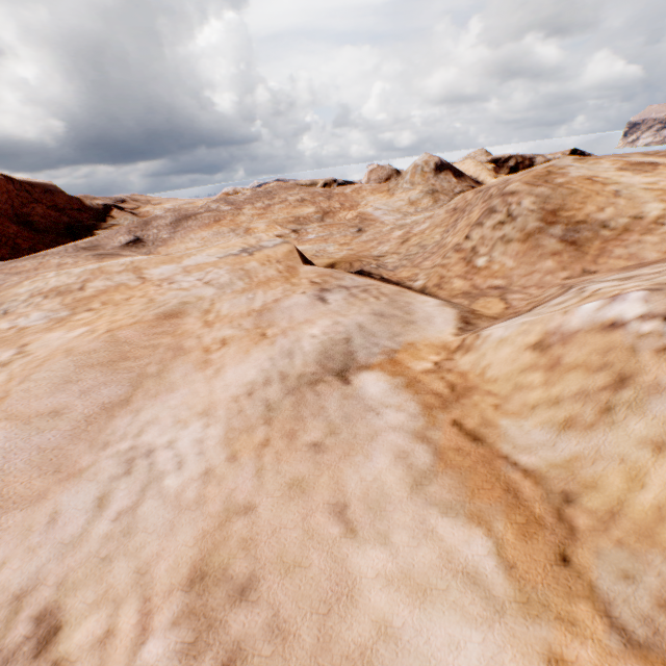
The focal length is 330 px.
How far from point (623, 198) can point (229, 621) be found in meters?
7.17

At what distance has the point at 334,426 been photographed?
109 inches

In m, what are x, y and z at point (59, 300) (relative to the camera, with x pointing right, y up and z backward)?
(-5.08, 0.61, -6.19)

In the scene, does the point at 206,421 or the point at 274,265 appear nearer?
the point at 206,421

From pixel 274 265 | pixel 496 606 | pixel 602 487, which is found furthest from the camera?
pixel 274 265

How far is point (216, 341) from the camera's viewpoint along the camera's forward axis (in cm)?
427

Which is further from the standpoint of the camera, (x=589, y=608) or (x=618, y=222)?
(x=618, y=222)

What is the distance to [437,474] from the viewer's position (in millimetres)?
2252

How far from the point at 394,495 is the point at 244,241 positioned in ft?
24.7

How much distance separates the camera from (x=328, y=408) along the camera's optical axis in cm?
300

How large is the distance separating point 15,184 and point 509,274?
32.1 meters

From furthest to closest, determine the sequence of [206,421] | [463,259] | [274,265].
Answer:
1. [274,265]
2. [463,259]
3. [206,421]

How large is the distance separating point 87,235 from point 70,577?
102 feet

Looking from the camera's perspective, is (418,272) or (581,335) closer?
(581,335)

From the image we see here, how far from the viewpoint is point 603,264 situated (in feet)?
15.2

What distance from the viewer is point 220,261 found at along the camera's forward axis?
729cm

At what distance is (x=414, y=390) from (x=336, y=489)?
1.21m

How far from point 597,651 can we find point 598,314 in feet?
7.36

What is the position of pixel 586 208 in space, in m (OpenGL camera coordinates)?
(4.08, 2.00, -5.36)

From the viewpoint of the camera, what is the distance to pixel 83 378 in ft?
12.3

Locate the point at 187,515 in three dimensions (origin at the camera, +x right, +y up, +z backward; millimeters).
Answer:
(-983, -1236, -2254)

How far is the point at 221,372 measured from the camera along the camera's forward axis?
12.0 ft

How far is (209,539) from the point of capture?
2.10m
